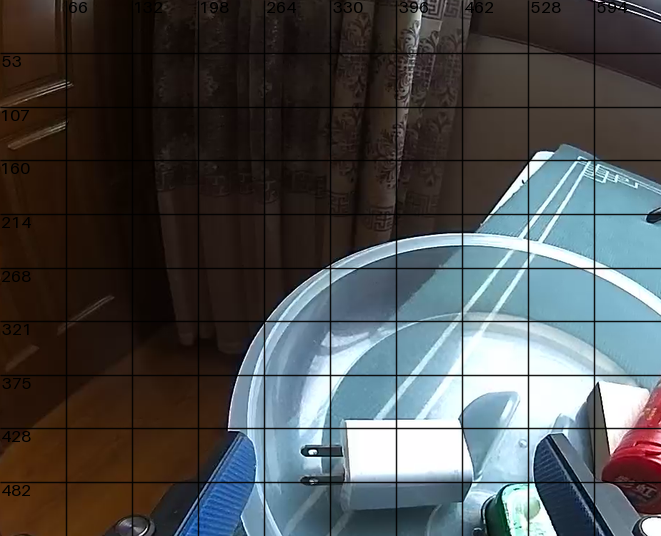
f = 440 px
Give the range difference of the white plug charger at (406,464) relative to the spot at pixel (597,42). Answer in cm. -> -42.2
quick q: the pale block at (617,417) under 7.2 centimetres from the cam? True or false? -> False
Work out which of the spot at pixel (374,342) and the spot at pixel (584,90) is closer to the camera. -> spot at pixel (374,342)
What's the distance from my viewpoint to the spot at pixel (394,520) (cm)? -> 13.5
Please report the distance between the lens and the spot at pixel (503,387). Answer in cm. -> 18.6
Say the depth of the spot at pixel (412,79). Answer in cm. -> 69.7
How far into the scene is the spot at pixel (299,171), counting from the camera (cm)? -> 83.4
